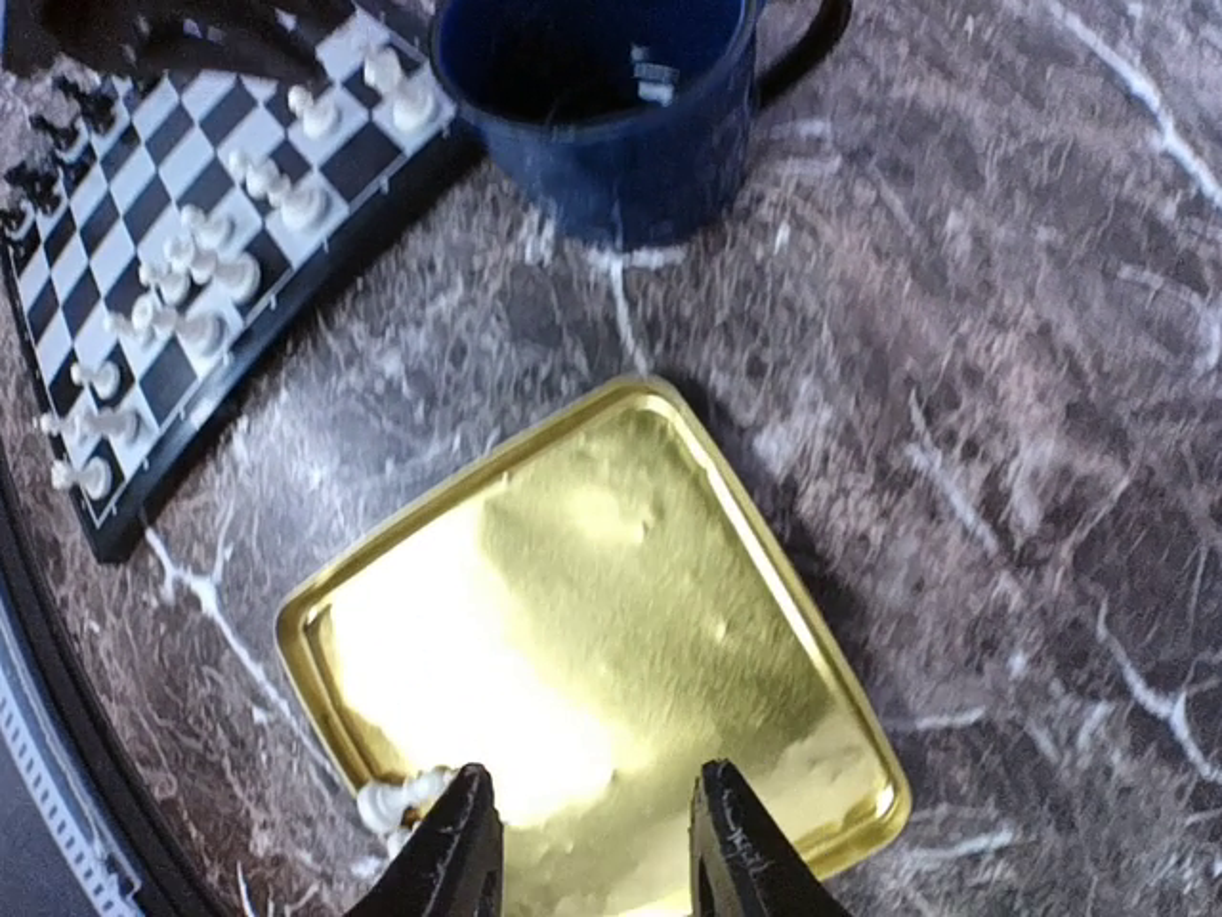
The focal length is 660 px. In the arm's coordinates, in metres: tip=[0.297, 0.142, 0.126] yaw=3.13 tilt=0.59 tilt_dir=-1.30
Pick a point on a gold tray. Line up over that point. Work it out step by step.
Gold tray: at (631, 631)
Spot straight below the gripper: (662, 661)
Gap right in the image ~ -0.010 m
Gap up in the image ~ 0.010 m
Image right, in the arm's axes = (cos(yaw), sin(yaw)) = (cos(3.13), sin(3.13)) = (-1.000, 0.012)
Image up, in the arm's axes = (-sin(yaw), cos(yaw)) = (-0.012, -1.000)
Move = gap right * image right + gap up * image up = -0.010 * (-1.000, 0.012) + 0.010 * (-0.012, -1.000) = (0.010, -0.010) m
Goal = tip + move = (0.297, 0.142) + (0.010, -0.010) = (0.307, 0.132) m
Length of the move = sqrt(0.010**2 + (-0.010)**2) = 0.014 m
Lined up to begin with (within 0.02 m)? 0.014 < 0.02, so yes
